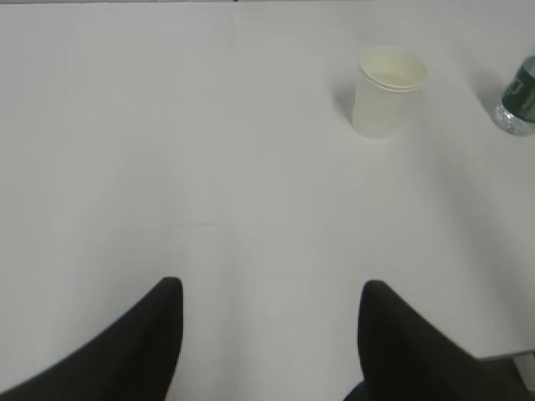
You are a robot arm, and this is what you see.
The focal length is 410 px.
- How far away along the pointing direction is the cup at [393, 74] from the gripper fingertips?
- 39.7 cm
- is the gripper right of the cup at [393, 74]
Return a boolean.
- False
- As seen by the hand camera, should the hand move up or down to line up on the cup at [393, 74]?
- Up
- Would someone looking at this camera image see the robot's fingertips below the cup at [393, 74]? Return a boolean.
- True
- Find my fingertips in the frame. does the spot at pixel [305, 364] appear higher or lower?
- Lower
